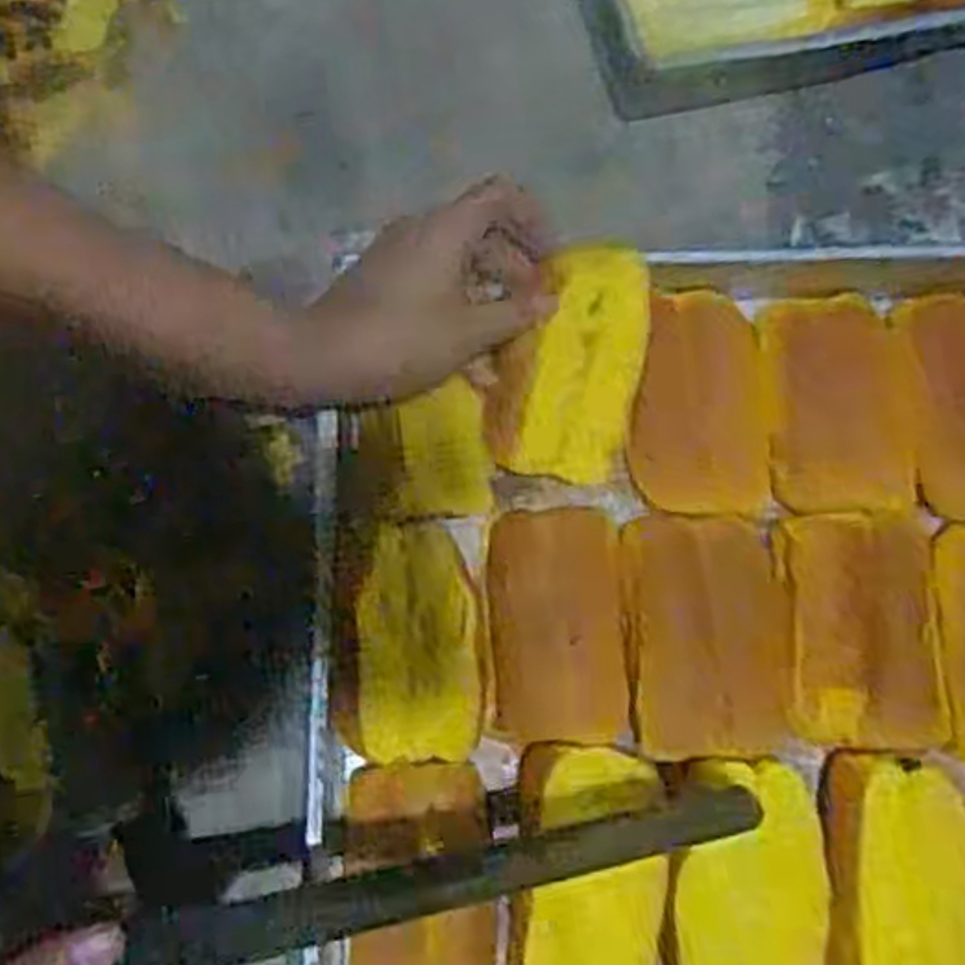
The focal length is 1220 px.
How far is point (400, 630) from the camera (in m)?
0.608
